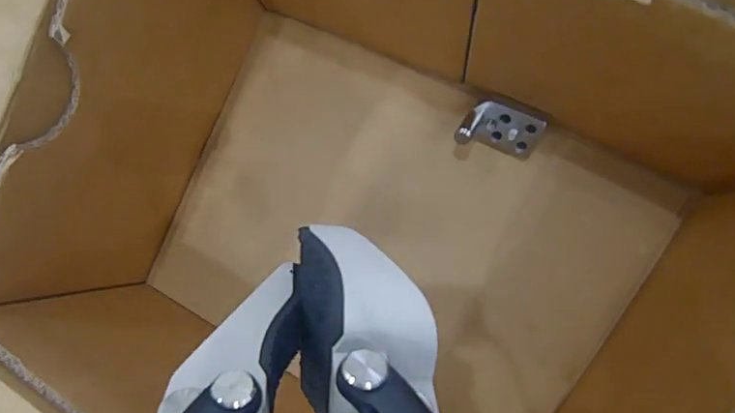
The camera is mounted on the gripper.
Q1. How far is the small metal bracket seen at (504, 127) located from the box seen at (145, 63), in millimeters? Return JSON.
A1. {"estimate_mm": 208}

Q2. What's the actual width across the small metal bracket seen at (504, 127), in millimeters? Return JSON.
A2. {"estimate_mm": 26}

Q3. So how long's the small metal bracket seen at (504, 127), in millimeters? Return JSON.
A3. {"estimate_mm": 46}

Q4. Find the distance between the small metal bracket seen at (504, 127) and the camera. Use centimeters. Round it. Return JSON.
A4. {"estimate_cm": 27}

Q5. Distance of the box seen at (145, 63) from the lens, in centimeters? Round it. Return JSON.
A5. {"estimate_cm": 25}

